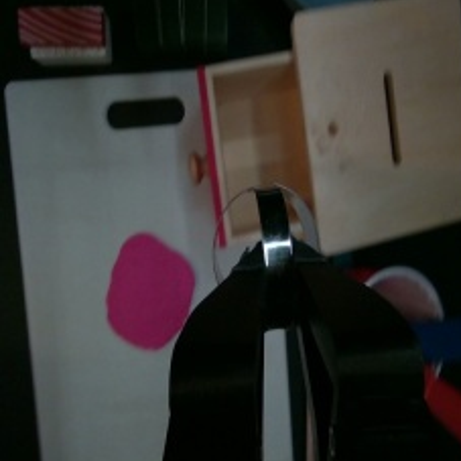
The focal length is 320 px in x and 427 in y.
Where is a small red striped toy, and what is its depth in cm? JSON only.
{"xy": [66, 27], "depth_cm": 31.0}
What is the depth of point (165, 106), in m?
0.34
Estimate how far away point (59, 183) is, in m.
0.33
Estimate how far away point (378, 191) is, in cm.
25.8
